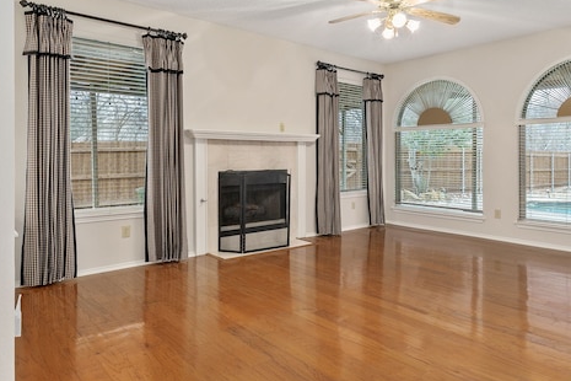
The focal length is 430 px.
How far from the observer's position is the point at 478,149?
6.35 meters

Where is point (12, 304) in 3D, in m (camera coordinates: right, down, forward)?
(-1.13, 0.47, 1.81)

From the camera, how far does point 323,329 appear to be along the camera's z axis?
3006 millimetres

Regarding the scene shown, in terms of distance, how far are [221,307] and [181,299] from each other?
0.39 metres

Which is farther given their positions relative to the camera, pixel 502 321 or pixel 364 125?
pixel 364 125

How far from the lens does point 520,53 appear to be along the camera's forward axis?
18.8 ft

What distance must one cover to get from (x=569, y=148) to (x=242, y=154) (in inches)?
161

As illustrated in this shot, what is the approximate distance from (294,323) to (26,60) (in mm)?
3226

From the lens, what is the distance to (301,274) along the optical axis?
14.3 feet

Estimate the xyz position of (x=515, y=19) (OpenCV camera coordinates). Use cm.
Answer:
(264, -197, 495)

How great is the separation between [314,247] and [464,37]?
3.40 metres

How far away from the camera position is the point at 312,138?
6.00 meters

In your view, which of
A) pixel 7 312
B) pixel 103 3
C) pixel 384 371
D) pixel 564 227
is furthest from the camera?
pixel 564 227

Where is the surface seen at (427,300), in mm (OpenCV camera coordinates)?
(1155, 888, 3616)

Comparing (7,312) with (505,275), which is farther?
(505,275)

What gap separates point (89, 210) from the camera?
14.1 feet

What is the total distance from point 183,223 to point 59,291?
1.40m

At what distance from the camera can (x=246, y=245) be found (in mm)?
5292

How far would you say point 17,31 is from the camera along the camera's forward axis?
374 centimetres

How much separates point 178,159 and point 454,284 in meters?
3.01

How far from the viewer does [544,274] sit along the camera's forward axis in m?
4.41

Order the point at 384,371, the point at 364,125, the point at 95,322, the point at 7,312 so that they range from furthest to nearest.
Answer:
the point at 364,125 > the point at 95,322 > the point at 384,371 > the point at 7,312

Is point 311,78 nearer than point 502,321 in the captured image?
No
